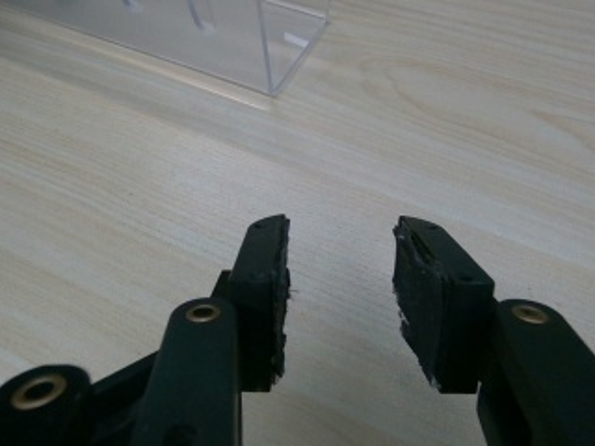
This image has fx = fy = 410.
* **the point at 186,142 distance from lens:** 7.0 inches
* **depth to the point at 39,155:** 7.0 inches
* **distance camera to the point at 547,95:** 7.2 inches
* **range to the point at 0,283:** 6.0 inches
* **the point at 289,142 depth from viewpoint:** 7.0 inches
